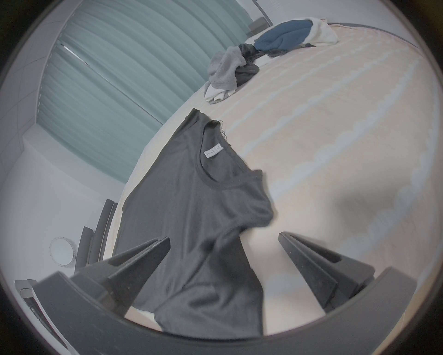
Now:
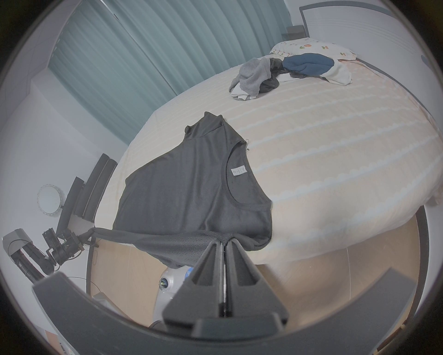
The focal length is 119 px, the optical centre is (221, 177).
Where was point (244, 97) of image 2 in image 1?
[221, 96]
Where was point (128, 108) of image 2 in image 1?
[120, 150]
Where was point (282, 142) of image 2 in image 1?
[299, 127]
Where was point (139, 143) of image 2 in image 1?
[130, 183]
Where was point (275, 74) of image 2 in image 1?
[251, 60]
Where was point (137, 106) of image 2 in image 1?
[128, 146]
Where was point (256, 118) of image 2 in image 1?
[242, 111]
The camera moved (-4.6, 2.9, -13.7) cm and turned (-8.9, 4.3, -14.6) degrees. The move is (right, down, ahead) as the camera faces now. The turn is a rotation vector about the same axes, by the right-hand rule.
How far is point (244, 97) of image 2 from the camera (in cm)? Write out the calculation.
Same point in image 1: (221, 96)
Lens distortion: too large to triangulate
Depth by eye: about 41.6 cm
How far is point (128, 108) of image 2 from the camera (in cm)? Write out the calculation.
Same point in image 1: (120, 150)
Lens distortion: too large to triangulate
Depth by eye: about 146.7 cm
